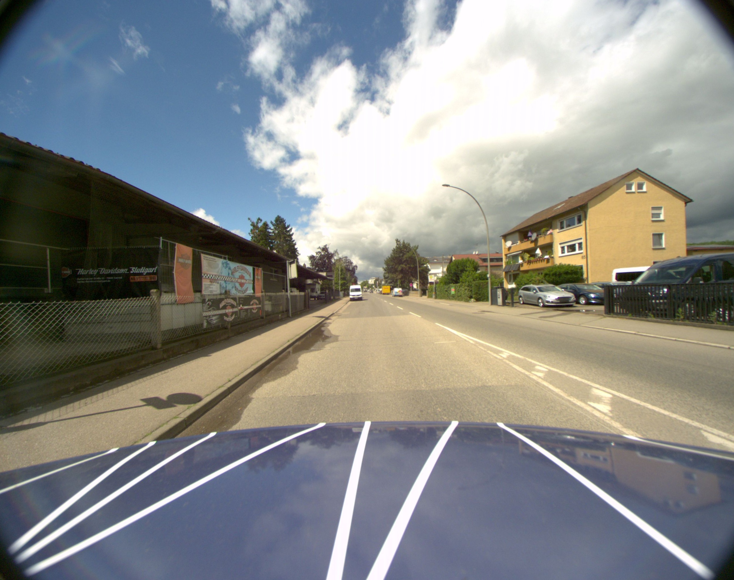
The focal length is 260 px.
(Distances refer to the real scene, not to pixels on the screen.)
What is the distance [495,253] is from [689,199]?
4352cm

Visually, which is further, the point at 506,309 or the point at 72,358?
the point at 506,309

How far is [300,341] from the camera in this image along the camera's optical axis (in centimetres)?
885

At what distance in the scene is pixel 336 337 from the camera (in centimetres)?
965

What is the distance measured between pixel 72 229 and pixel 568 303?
77.6 ft

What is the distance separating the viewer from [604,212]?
25081mm

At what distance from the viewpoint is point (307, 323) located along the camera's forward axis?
1317 centimetres

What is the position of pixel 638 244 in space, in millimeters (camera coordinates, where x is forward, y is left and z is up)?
(25211, -26405, 4751)

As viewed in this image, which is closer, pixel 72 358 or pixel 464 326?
pixel 72 358

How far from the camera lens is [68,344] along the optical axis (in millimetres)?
6853

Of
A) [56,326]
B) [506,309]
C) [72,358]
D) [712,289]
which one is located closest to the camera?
[72,358]

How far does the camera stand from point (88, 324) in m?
6.82

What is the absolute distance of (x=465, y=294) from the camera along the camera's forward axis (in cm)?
2607

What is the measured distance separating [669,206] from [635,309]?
26.1m

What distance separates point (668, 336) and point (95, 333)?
16182mm

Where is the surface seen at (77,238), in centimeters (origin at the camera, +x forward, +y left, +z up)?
(903, 1020, 192)

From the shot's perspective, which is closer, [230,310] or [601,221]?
[230,310]

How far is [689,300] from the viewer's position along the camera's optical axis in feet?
27.4

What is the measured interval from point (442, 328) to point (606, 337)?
16.5ft

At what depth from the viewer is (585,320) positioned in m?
11.4

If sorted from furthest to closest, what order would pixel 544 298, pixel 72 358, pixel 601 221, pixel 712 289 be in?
pixel 601 221 > pixel 544 298 > pixel 712 289 > pixel 72 358

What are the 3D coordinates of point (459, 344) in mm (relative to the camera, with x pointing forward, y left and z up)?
(7410, -2611, -1482)

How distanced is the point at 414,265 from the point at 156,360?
51520 millimetres
